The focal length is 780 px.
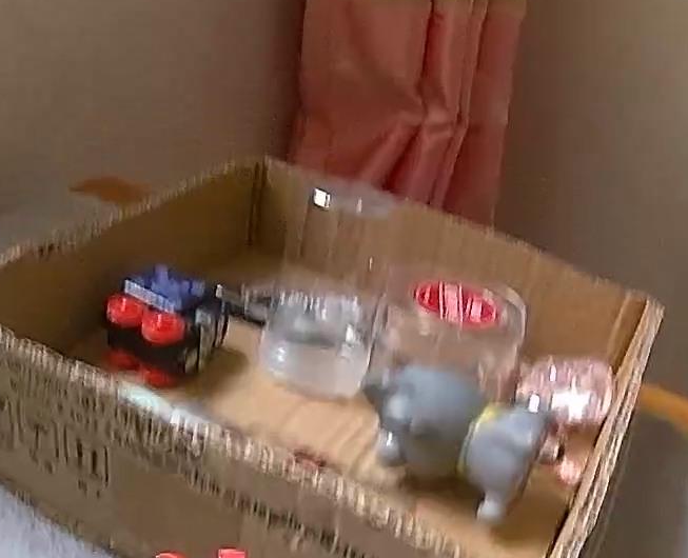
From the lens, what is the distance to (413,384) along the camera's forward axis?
372mm

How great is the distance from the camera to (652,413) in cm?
48.3

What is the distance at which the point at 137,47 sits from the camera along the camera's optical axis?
707 millimetres

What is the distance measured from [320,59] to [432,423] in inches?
24.00

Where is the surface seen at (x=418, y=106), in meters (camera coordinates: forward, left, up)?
(0.849, -0.084, 0.190)

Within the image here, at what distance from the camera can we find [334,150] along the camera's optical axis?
918mm

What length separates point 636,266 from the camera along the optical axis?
1093 mm

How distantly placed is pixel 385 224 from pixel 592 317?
136mm

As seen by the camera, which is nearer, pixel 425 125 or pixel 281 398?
pixel 281 398

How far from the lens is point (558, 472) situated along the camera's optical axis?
16.18 inches

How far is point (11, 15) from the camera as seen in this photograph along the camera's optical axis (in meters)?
0.57

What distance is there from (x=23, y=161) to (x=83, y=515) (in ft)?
1.35

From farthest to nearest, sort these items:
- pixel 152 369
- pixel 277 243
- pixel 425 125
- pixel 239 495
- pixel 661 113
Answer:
pixel 661 113
pixel 425 125
pixel 277 243
pixel 152 369
pixel 239 495

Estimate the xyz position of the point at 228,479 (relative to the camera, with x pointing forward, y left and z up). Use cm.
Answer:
(27.1, 4.1, -7.1)

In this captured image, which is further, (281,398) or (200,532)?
(281,398)

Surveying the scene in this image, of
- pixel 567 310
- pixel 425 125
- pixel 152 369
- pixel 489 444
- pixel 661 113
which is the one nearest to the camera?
pixel 489 444

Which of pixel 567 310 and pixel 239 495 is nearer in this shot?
pixel 239 495

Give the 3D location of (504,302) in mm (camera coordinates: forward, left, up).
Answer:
(458, -94, -12)

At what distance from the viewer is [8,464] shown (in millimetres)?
323

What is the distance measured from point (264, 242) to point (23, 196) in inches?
10.23

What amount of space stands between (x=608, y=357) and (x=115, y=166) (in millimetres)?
496

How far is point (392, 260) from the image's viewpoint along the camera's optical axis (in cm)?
48.2

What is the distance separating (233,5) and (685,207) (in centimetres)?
65.2
